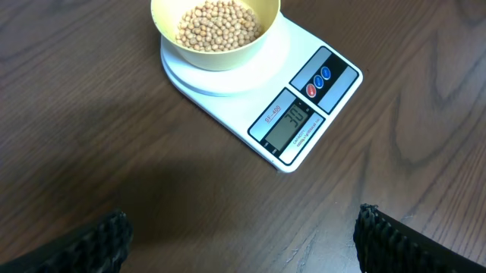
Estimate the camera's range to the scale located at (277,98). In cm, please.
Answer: 26.0
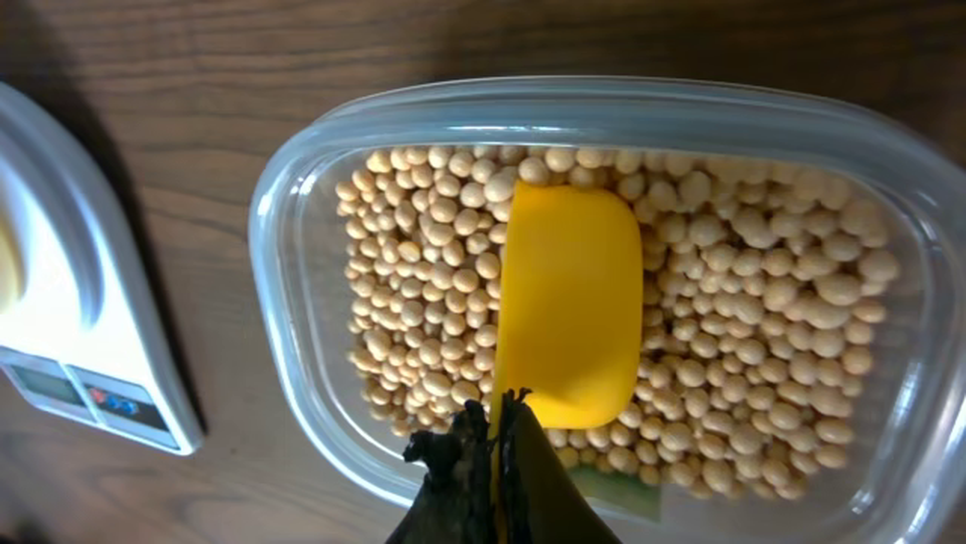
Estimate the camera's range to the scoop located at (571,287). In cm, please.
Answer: 10.8
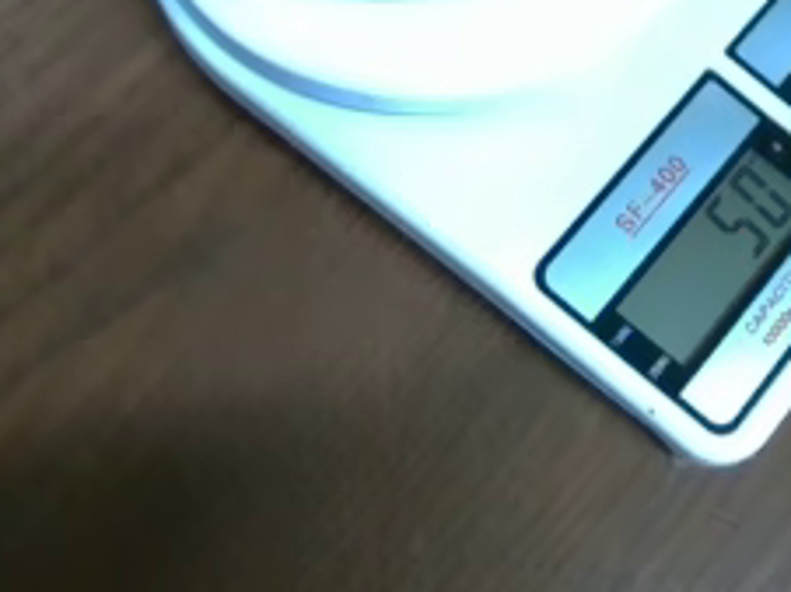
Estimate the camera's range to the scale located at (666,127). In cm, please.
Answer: 26.0
